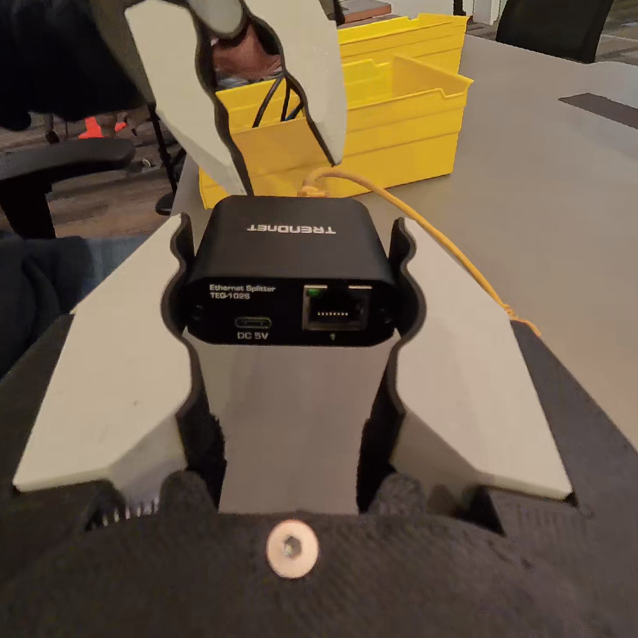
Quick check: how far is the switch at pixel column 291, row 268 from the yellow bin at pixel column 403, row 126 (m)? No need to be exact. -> 0.38 meters
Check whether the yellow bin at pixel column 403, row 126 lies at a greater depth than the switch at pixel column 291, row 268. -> yes
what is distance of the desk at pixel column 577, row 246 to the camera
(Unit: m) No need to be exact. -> 0.36 meters
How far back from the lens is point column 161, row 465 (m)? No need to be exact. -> 0.07 meters
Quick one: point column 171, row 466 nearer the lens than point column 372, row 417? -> yes
